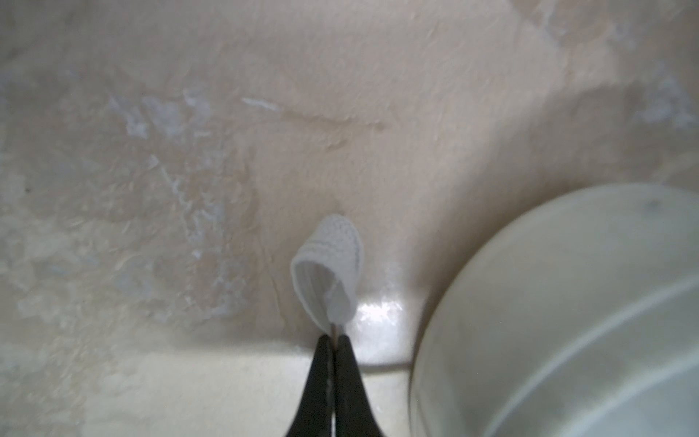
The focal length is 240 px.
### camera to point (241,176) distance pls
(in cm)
7.9

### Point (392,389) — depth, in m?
0.104

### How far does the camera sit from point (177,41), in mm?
70

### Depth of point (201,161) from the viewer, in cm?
7.8

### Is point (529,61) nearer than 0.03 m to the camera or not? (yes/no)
No

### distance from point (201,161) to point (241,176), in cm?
1.3

